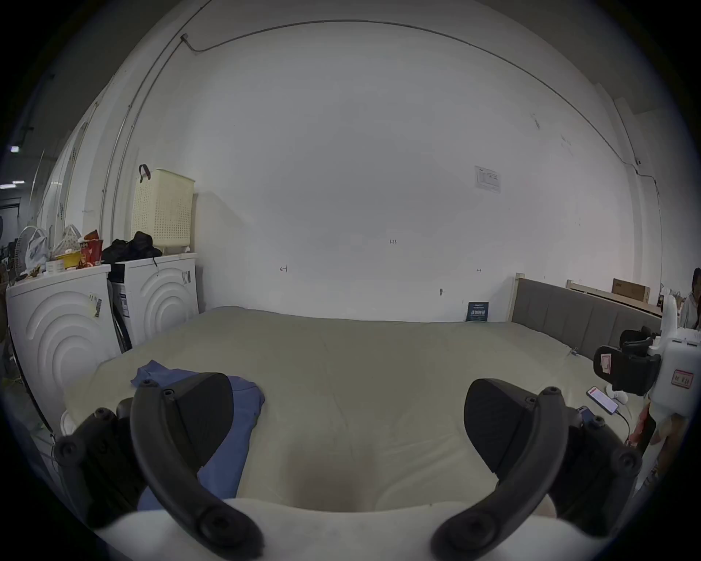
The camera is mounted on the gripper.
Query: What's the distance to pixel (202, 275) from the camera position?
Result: approximately 1217 mm
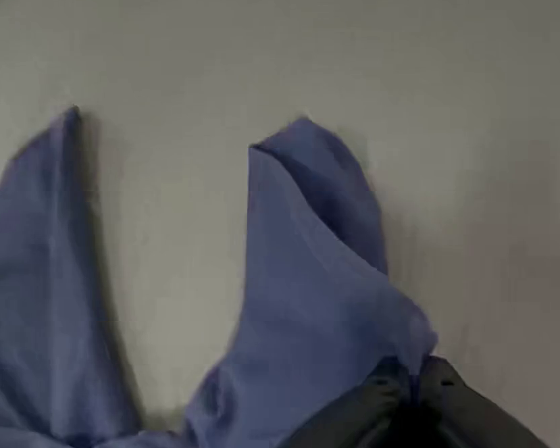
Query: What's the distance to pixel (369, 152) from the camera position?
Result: approximately 225 mm
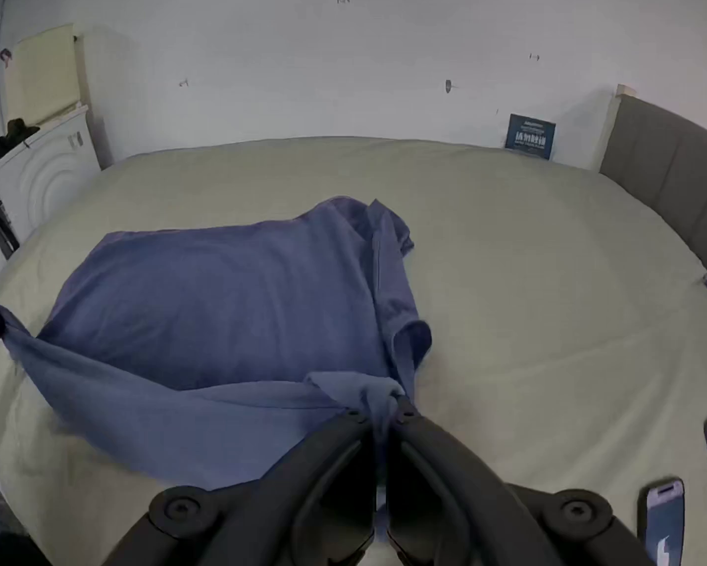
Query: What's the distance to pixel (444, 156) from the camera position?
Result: approximately 653 mm
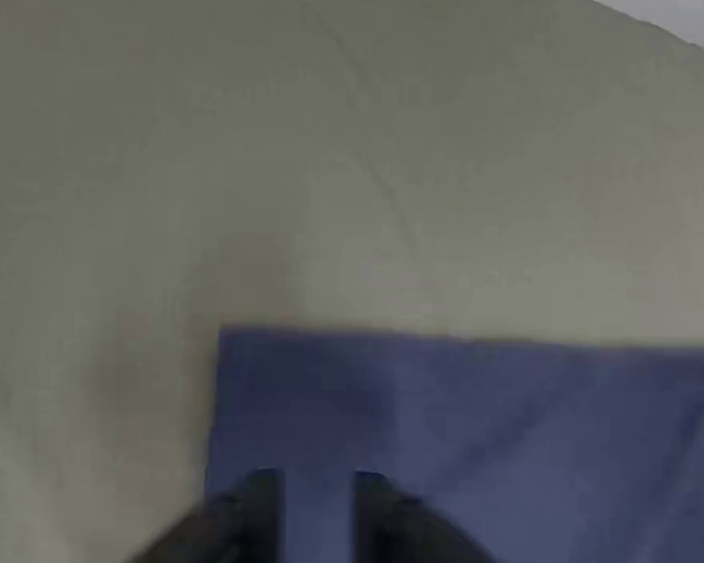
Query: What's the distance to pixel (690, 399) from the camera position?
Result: approximately 202 mm
